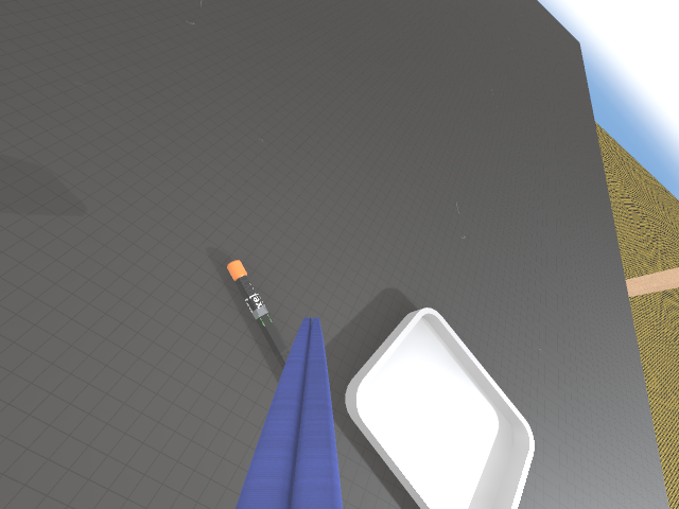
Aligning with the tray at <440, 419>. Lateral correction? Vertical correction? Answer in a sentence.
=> It needs 0.098 m right and 0.125 m down.
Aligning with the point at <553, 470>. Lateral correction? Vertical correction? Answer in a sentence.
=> It needs 0.216 m right and 0.199 m down.
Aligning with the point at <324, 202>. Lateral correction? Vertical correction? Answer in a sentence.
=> It needs 0.002 m right and 0.023 m up.
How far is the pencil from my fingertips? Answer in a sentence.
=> The gap is 0.064 m.
